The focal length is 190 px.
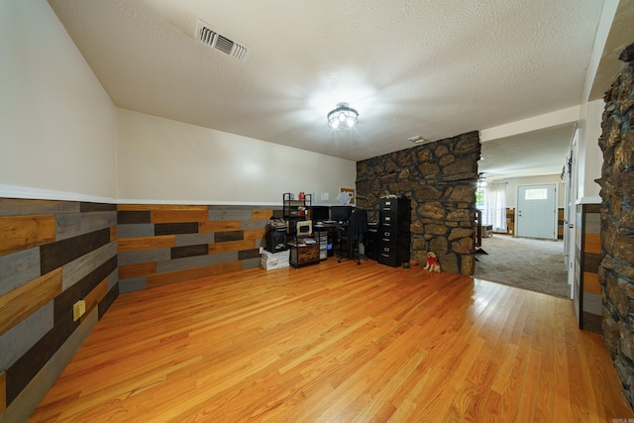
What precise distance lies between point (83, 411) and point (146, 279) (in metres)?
1.82

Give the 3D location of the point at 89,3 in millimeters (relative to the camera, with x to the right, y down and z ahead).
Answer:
(-1418, -1297, 1197)

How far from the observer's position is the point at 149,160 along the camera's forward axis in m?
2.62

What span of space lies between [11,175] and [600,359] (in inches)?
154

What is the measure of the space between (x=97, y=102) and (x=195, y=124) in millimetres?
1081

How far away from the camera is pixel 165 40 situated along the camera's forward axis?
57.3 inches

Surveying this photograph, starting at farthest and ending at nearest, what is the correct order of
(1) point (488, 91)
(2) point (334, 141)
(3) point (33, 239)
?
(2) point (334, 141) → (1) point (488, 91) → (3) point (33, 239)

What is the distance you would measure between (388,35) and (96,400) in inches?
117

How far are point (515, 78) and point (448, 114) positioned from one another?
0.73m

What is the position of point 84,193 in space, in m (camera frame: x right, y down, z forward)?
(-2.00, -0.15, 1.66)

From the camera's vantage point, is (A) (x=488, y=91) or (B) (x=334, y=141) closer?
(A) (x=488, y=91)

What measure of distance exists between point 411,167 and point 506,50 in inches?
98.8

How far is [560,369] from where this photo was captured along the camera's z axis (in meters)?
1.36

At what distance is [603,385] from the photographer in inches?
48.2

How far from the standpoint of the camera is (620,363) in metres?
1.26

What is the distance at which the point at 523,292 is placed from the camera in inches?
101

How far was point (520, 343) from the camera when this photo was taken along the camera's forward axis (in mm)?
1614

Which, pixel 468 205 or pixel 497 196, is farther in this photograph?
pixel 497 196

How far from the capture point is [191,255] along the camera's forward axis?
2.87m

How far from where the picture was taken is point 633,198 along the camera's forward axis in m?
1.16

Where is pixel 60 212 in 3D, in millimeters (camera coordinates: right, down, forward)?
(-1751, 7, 1312)

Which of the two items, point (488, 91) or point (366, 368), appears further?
point (488, 91)

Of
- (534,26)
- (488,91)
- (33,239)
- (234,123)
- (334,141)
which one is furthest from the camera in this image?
(334,141)
